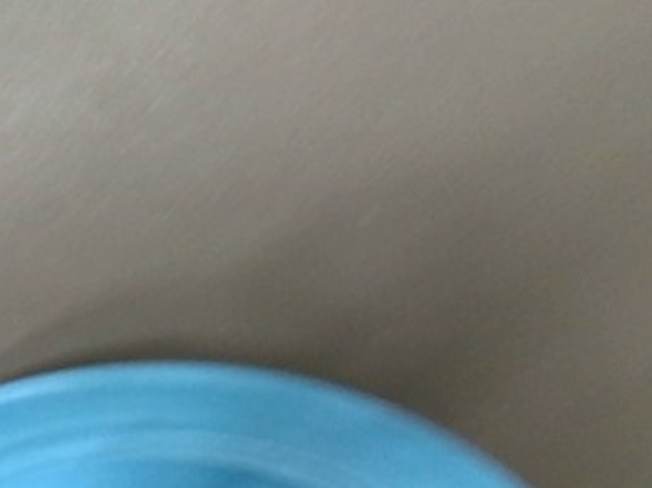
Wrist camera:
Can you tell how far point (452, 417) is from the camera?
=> 7.7 inches
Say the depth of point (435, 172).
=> 7.6 inches
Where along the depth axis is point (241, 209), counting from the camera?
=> 7.3 inches
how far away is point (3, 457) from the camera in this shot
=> 6.5 inches
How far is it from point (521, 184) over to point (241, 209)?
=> 2.2 inches
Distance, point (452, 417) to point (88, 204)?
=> 3.3 inches
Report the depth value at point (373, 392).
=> 7.6 inches
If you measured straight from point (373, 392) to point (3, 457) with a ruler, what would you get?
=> 2.9 inches
